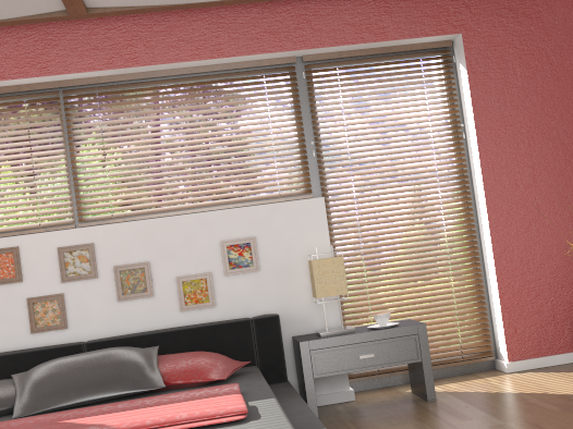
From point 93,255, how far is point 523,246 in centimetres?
257

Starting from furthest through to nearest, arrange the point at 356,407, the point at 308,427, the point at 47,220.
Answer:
the point at 47,220
the point at 356,407
the point at 308,427

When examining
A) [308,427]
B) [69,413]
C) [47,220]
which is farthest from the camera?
[47,220]

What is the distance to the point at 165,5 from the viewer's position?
5.44 m

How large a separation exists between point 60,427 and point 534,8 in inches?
153

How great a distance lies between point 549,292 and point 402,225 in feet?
3.25

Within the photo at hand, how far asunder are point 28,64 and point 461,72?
8.55 feet

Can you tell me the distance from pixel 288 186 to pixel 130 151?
0.98 meters

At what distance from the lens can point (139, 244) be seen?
556 cm

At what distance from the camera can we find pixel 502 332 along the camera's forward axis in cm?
586

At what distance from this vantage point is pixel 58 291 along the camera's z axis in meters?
5.51

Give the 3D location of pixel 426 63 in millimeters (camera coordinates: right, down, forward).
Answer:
(887, -956, 6069)

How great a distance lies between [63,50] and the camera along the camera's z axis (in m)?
5.67

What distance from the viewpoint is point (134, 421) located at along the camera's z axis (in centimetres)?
366

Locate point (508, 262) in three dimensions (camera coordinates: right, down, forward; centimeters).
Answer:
(136, 30, 586)

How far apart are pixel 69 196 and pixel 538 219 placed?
9.35 ft

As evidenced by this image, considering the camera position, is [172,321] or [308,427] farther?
[172,321]

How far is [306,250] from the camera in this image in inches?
222

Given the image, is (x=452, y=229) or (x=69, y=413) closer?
(x=69, y=413)

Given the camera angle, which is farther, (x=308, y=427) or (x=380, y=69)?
(x=380, y=69)

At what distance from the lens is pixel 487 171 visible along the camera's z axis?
19.3 feet

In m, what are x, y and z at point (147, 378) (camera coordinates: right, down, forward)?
(-0.67, 0.80, 4.75)

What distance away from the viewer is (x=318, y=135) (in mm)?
6012
